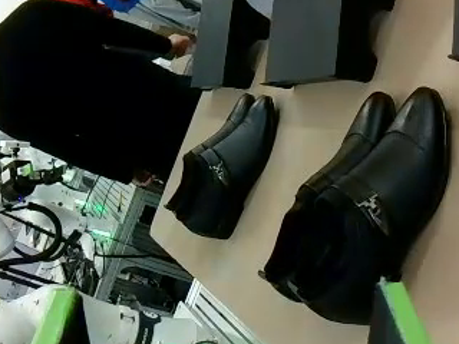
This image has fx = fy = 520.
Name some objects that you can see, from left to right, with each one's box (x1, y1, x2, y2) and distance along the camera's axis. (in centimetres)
1. black leather shoe: [165, 93, 254, 216]; 93.4 cm
2. black leather shoe: [178, 96, 278, 239]; 87.7 cm
3. black leather shoe: [260, 92, 396, 301]; 59.6 cm
4. black leather shoe: [290, 87, 450, 324]; 49.0 cm

